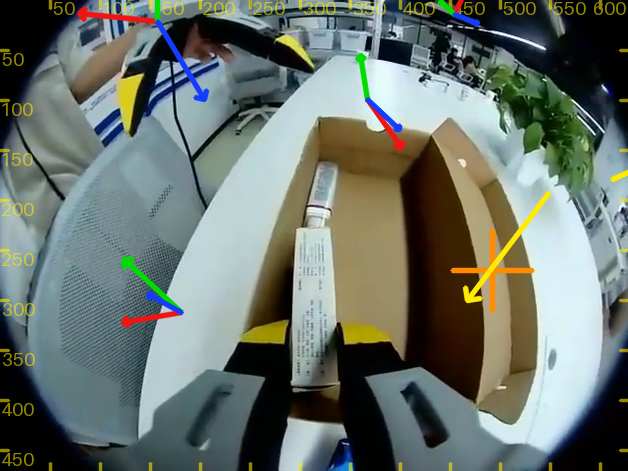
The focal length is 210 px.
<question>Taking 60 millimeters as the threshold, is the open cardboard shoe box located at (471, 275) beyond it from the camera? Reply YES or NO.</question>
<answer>YES</answer>
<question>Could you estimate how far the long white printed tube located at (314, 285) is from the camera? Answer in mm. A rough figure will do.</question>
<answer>133 millimeters</answer>
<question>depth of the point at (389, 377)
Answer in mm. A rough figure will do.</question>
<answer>53 millimeters</answer>
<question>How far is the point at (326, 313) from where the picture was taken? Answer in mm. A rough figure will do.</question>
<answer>120 millimeters</answer>
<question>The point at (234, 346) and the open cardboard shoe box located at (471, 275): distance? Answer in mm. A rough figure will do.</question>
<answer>222 millimeters</answer>
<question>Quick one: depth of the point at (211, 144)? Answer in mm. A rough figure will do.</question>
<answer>1723 millimeters</answer>
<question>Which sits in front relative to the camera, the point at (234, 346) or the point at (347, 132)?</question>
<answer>the point at (234, 346)</answer>
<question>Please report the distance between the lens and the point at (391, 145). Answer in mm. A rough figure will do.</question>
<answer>243 millimeters</answer>
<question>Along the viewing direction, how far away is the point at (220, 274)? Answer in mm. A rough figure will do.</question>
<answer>215 millimeters</answer>
